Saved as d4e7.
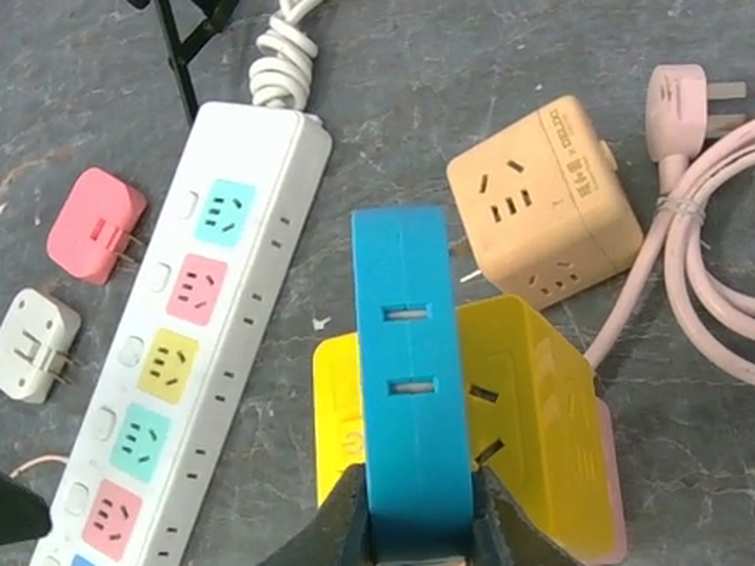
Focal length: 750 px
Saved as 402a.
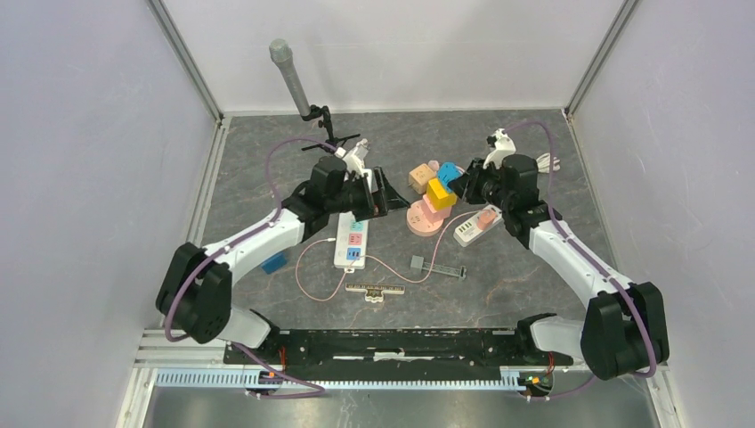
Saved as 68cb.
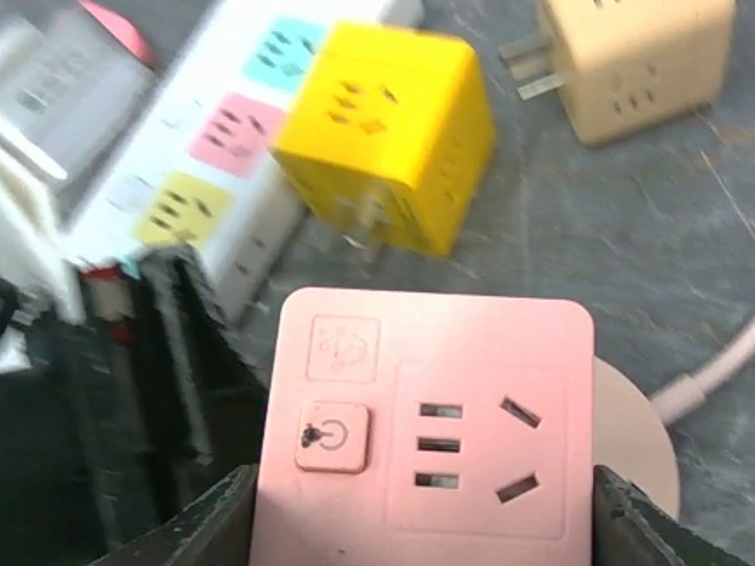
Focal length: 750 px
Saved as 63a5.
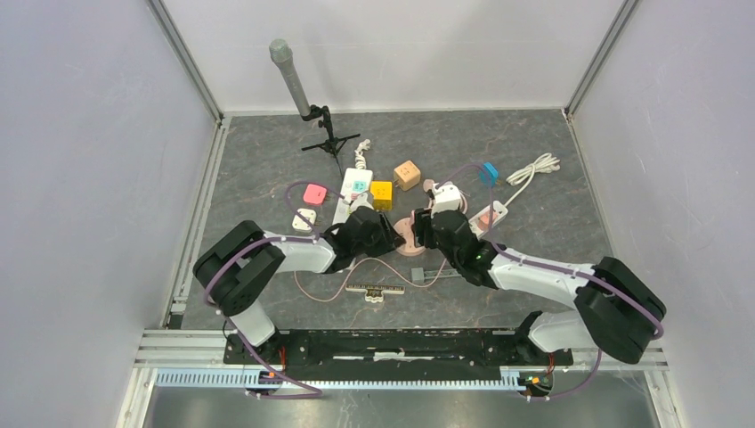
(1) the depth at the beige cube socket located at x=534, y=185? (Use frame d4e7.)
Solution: 27.7cm.
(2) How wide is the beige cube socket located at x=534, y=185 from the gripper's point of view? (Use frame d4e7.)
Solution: 5.8cm.
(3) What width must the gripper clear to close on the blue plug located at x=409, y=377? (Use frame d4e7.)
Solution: 1.7cm.
